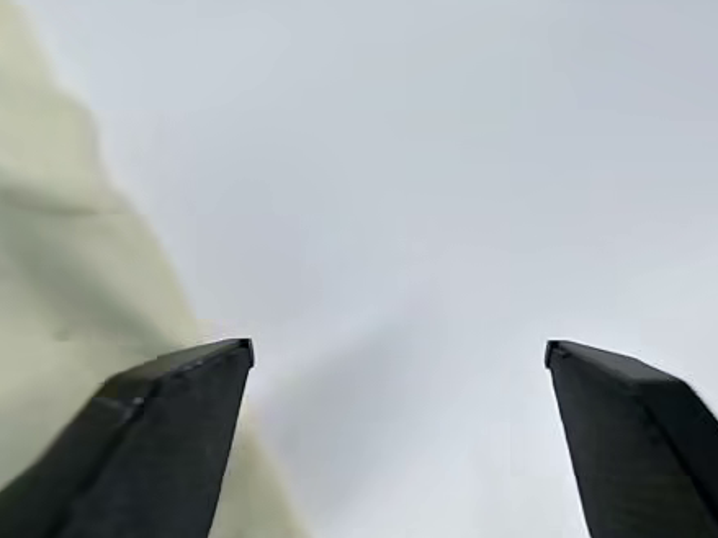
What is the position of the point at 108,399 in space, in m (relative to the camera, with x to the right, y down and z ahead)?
(-0.032, 0.017, 0.067)

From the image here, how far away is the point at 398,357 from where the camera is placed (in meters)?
0.13

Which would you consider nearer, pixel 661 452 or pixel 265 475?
pixel 661 452

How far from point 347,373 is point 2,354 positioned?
75mm

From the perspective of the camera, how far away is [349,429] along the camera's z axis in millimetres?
122

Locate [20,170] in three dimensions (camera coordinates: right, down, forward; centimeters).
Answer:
(-7.7, -2.2, 12.4)

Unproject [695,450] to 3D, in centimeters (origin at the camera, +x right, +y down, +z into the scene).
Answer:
(4.1, 2.2, 5.5)

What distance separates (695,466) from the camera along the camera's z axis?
53 mm

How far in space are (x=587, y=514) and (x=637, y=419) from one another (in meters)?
0.03

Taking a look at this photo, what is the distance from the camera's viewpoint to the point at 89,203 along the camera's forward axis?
0.13 meters

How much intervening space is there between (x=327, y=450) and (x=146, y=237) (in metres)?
0.07

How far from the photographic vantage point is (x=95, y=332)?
0.12m

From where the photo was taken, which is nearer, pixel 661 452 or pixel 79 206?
pixel 661 452

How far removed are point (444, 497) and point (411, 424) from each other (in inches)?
0.80

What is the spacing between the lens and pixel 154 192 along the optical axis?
0.13 meters

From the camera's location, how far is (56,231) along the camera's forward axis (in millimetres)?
123

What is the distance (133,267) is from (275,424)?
0.05 metres

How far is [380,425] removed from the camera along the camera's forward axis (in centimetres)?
12.4

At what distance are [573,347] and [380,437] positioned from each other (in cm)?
5.5

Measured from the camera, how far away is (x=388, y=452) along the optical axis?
0.400ft
